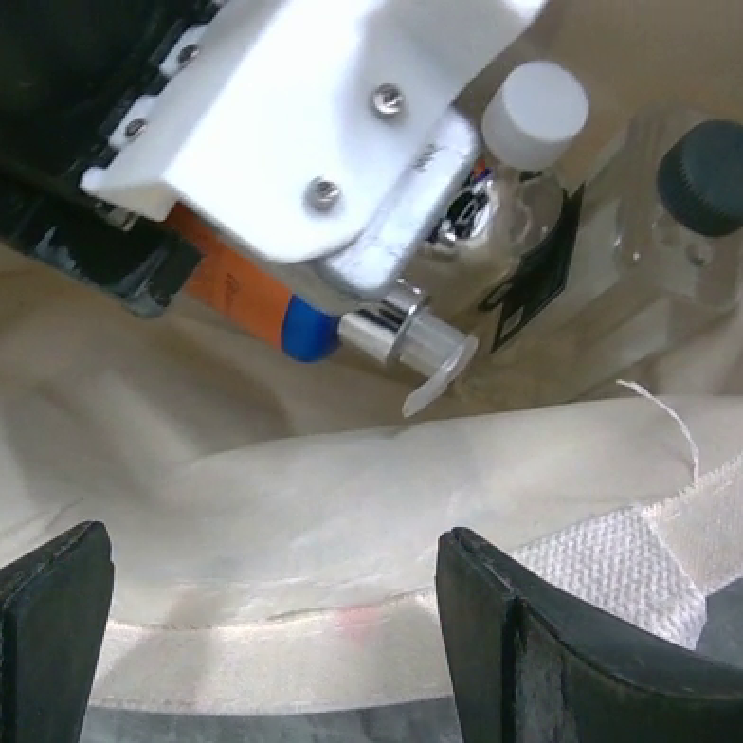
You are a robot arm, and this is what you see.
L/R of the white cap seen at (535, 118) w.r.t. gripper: Right
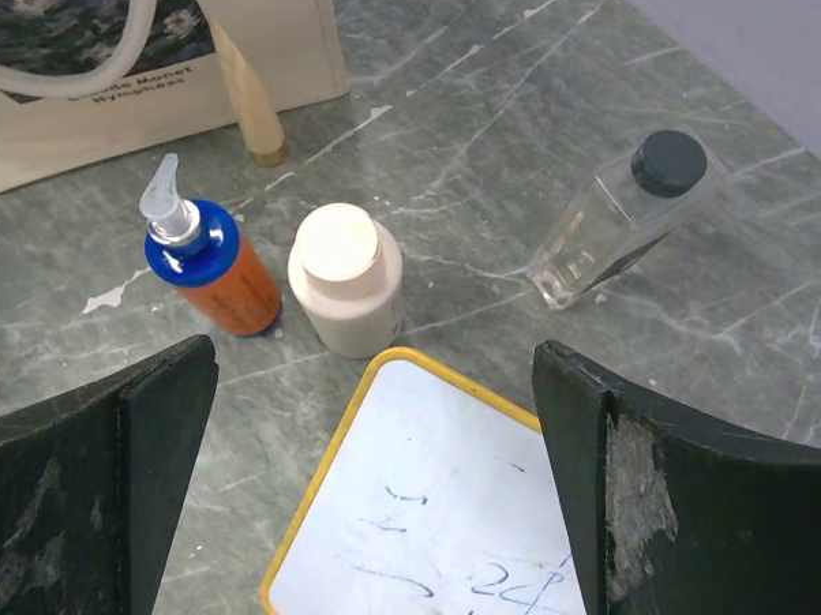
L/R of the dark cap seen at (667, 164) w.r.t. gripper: Right
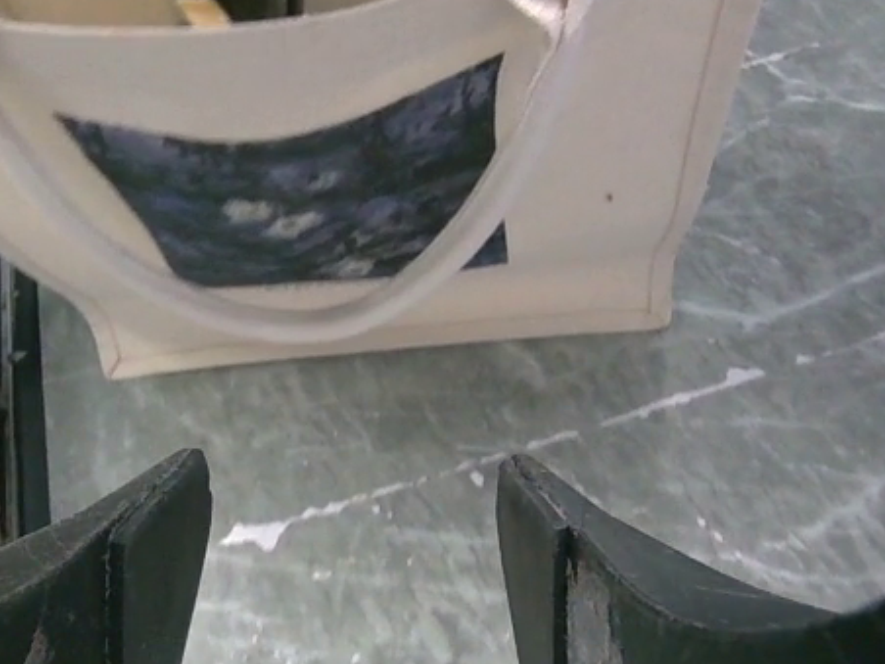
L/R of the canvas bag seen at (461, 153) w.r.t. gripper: Right
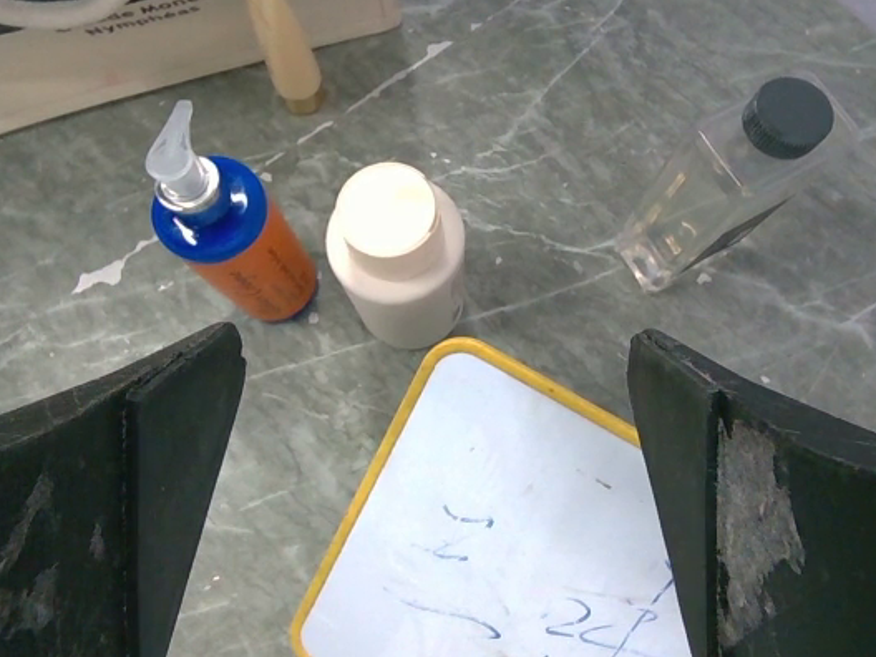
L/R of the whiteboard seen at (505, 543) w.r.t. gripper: Right
